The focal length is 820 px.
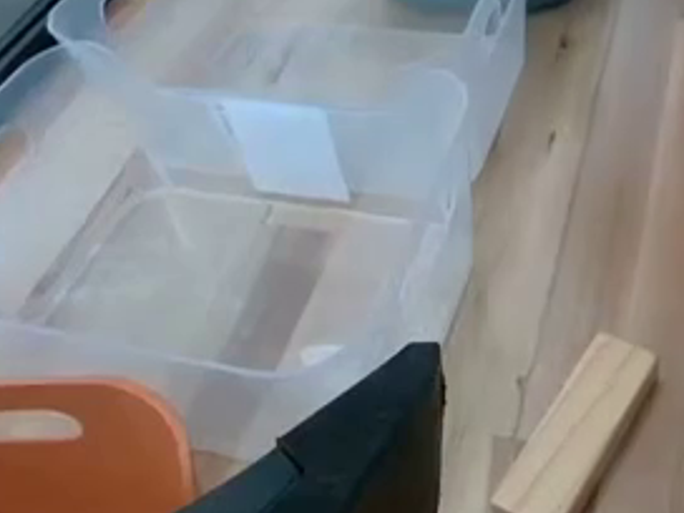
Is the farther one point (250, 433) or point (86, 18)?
point (86, 18)

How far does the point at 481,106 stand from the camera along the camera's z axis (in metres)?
0.364

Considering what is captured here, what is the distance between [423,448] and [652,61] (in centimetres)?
37.0

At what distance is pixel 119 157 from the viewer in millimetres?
450

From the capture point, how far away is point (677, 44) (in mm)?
406

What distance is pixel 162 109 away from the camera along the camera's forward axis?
392 millimetres

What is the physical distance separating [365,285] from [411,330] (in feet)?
0.176

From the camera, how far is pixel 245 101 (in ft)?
1.193

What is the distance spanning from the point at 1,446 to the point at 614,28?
1.135 ft

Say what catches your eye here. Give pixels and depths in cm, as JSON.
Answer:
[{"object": "tan block", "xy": [574, 441], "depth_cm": 26.7}]

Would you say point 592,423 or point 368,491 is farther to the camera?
point 592,423

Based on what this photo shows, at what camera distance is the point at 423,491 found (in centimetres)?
8.9

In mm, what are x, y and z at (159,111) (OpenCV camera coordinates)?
(-81, -67, 395)

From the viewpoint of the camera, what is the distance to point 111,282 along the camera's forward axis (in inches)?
15.41

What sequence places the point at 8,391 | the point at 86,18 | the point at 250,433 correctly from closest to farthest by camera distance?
the point at 8,391 → the point at 250,433 → the point at 86,18

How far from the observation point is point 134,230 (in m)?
0.411

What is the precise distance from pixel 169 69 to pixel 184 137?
0.109m

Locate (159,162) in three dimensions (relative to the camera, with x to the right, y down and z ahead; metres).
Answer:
(-0.088, -0.047, 0.430)
